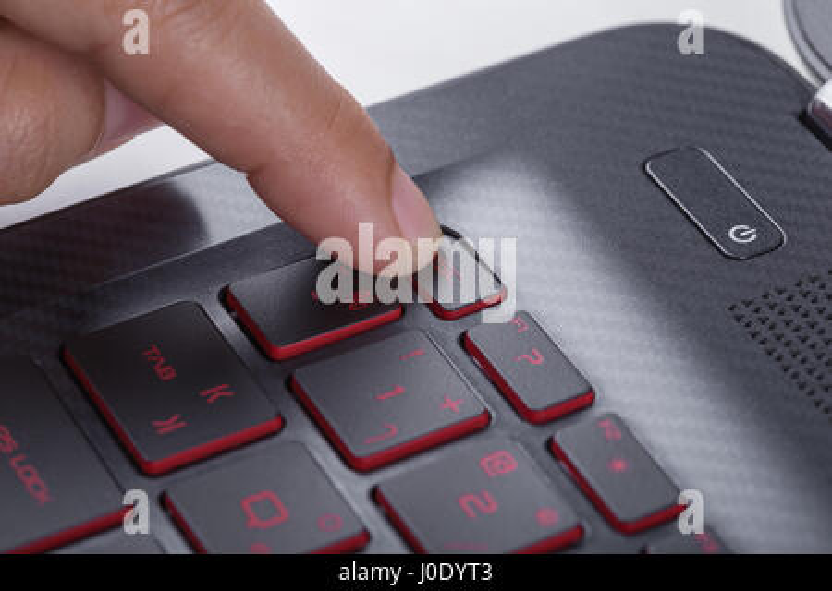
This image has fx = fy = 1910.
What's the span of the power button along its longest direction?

1.8 cm

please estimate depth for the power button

23.1 cm

